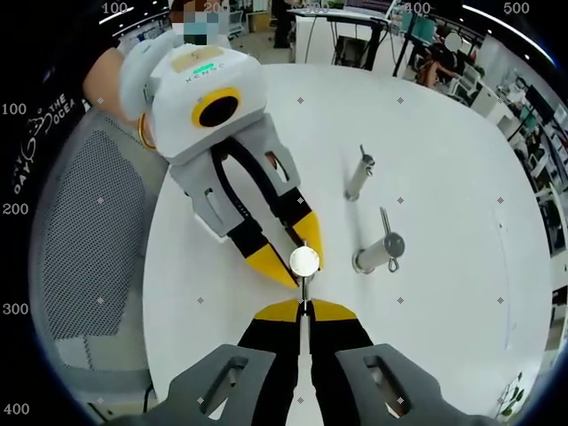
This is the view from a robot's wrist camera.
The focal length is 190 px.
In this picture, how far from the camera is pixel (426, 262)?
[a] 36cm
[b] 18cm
[b]
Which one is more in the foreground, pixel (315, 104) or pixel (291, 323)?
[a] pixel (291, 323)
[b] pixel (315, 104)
[a]
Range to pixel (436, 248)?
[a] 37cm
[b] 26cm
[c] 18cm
[c]
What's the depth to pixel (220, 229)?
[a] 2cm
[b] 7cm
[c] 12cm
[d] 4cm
[c]
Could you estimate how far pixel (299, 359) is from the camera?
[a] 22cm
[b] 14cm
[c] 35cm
[b]
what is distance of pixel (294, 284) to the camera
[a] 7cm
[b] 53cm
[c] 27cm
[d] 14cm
[d]
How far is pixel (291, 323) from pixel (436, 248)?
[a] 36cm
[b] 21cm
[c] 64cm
[b]
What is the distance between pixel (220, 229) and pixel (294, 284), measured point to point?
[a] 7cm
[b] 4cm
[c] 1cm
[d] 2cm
[a]
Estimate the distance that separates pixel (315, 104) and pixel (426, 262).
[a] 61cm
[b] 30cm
[b]
